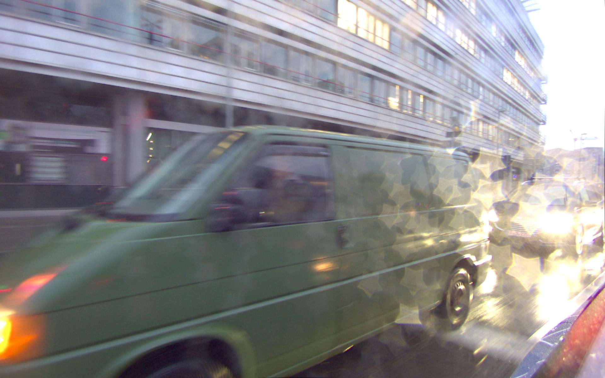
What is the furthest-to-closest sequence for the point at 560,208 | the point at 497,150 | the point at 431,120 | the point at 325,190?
1. the point at 497,150
2. the point at 431,120
3. the point at 560,208
4. the point at 325,190

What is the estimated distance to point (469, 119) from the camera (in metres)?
27.8

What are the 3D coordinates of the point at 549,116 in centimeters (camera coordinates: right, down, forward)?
(4058, -1079, 5059)

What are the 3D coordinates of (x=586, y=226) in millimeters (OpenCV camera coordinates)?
(6466, 884, 7019)

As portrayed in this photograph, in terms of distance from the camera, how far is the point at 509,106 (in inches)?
1365

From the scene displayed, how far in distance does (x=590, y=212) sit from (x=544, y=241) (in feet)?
5.57

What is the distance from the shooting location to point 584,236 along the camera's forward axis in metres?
7.11

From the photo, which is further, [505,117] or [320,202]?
[505,117]

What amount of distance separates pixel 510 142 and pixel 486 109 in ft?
31.5

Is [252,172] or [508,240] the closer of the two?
[252,172]

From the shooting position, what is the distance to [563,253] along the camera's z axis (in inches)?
276

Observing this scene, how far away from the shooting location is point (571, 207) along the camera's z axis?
714 cm

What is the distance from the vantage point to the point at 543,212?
7124 millimetres

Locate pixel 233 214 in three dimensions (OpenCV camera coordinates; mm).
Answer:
(-686, 303, 3324)

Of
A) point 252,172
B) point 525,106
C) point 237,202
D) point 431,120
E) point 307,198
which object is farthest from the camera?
point 525,106

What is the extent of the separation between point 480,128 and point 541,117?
89.2 feet

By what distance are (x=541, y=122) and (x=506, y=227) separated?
169 feet

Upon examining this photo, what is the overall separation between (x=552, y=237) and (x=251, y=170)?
7734 millimetres

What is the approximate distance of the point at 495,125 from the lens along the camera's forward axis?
3178 cm

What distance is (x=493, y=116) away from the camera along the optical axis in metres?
30.9

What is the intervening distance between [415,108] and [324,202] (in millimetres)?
1204

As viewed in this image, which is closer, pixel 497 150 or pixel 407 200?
pixel 407 200

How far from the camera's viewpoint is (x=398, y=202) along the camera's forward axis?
2.62 m
